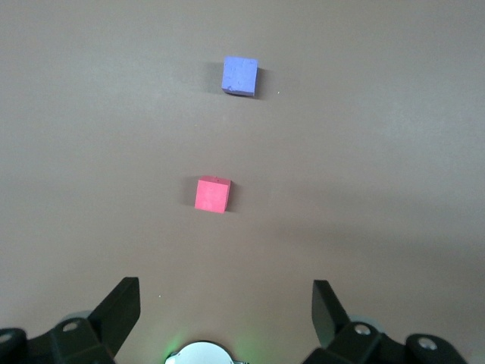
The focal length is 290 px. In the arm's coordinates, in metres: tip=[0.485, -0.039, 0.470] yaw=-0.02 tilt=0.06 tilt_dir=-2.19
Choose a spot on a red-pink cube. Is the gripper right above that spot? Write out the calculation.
Red-pink cube: at (213, 189)
Going straight down, the gripper lands at: (247, 184)
Gap right in the picture ≈ -0.066 m
Gap up in the picture ≈ 0.000 m
Picture right, in the arm's axes = (cos(yaw), sin(yaw)) = (cos(-0.02), sin(-0.02)) = (1.000, -0.020)
Picture up, in the arm's axes = (-sin(yaw), cos(yaw)) = (0.020, 1.000)
Move = gap right · picture right + gap up · picture up = -0.066 · (1.000, -0.020) + 0.000 · (0.020, 1.000) = (-0.066, 0.001) m
Goal = tip + move = (0.485, -0.039) + (-0.066, 0.001) = (0.419, -0.038) m
Length of the move = √((-0.066)² + 0.001²) = 0.066 m
Lined up (within 0.02 m)? 0.066 ≥ 0.02, so no
